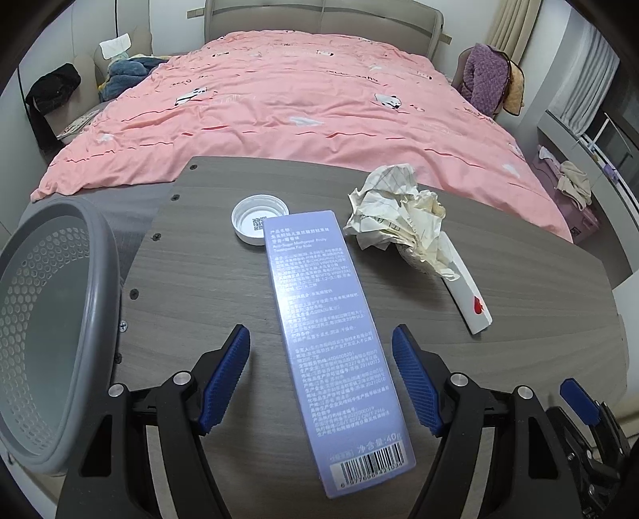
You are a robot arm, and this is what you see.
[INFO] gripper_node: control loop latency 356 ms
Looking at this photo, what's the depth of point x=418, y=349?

0.092 m

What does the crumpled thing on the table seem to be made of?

It seems to be made of thin, off-white paper or tissue.

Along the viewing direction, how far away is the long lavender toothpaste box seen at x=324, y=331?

0.111 m

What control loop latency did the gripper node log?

The gripper node logged a control loop latency of 356 ms.

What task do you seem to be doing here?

I seem to be clearing small items and rubbish off a table, perhaps into the basket.

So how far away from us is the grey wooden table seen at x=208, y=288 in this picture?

0.146 m

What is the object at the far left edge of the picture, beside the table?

A grey basket with holes

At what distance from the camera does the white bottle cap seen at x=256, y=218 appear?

0.168 m

